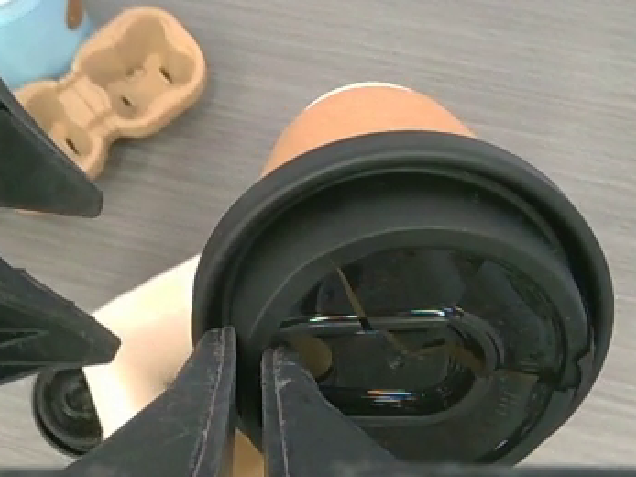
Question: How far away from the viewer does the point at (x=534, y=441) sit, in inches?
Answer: The camera is 6.3 inches from the point at (x=534, y=441).

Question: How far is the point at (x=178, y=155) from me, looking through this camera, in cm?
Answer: I'd estimate 65.2 centimeters.

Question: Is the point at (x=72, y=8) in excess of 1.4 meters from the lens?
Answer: No.

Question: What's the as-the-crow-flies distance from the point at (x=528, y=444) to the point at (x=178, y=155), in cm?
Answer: It's about 53.6 centimeters.

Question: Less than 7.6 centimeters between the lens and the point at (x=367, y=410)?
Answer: No.

